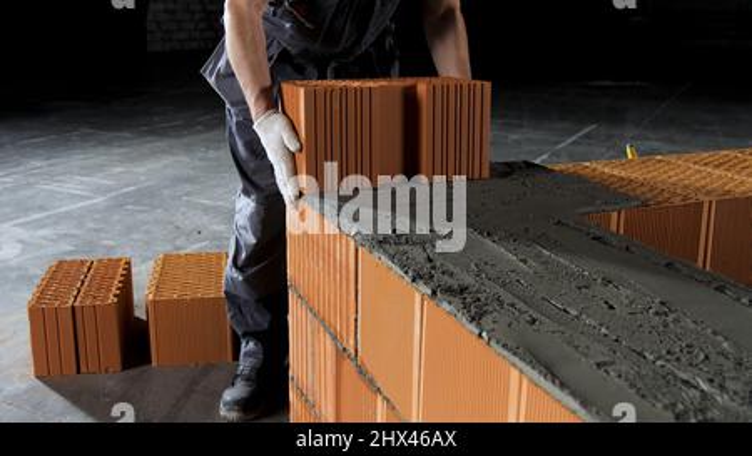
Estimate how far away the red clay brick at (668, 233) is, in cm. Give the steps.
Edges: (618, 227), (706, 227)
True size ≈ 27.8 cm
Size in pixels = 706 - 618 = 88 px
Focal length ≈ 800 px
Depth = focal length · true size / size in pixels = 800 · 27.8 / 88 = 252.7 cm
